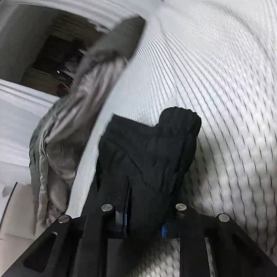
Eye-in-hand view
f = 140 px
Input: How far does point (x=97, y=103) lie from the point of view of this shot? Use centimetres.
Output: 68.0 centimetres
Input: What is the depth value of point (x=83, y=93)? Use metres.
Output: 0.654 metres
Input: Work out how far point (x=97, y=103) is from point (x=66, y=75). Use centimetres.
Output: 299.9 centimetres
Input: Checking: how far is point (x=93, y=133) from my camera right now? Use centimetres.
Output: 68.9 centimetres
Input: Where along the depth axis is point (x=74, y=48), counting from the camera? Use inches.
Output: 108.2 inches
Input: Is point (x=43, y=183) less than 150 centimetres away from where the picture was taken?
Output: yes
